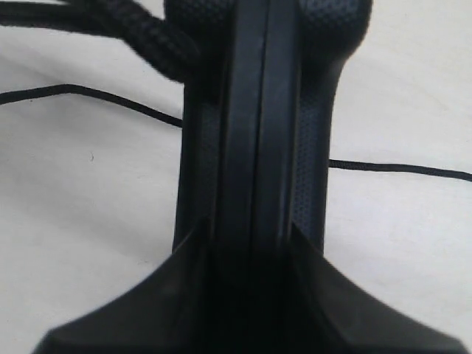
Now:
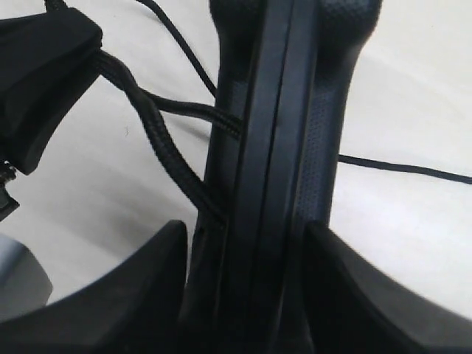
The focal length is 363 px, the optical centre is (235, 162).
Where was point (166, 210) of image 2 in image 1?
[141, 235]
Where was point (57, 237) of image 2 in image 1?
[26, 276]
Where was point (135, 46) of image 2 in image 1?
[90, 59]
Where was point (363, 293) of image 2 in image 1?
on the gripper
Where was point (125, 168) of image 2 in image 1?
[93, 193]
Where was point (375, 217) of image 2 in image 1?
[366, 220]
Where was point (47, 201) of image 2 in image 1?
[11, 237]
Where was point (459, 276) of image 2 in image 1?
[462, 275]
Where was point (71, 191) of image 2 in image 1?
[35, 224]
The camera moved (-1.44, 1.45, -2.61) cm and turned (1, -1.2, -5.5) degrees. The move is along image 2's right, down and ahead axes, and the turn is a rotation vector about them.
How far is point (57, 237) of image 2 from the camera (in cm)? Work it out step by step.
Same point in image 1: (26, 276)
Lens distortion: small
With the camera's turn undone = (26, 276) rotated by (-1, 1.2, 5.5) degrees = (25, 261)
Disparity in x = 25 - 57 = -32 px
Pixels from centre = 25 - 235 = -210 px
Depth = (focal length * move right - pixels from centre * move ahead) / disparity = (363 * (-1.44) - (-210) * (-2.61)) / (-32) = (-522.72 - 548.1) / (-32) = -1070.82 / (-32) = 33.5 cm
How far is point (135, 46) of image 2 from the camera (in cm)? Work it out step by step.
Same point in image 1: (90, 59)
Lens distortion: small
With the camera's turn undone = (90, 59) rotated by (-1, 1.2, 5.5) degrees = (110, 54)
Disparity in x = 110 - 135 = -25 px
Pixels from centre = 110 - 235 = -125 px
Depth = (focal length * move right - pixels from centre * move ahead) / disparity = (363 * (-1.44) - (-125) * (-2.61)) / (-25) = (-522.72 - 326.25) / (-25) = -848.97 / (-25) = 34.0 cm
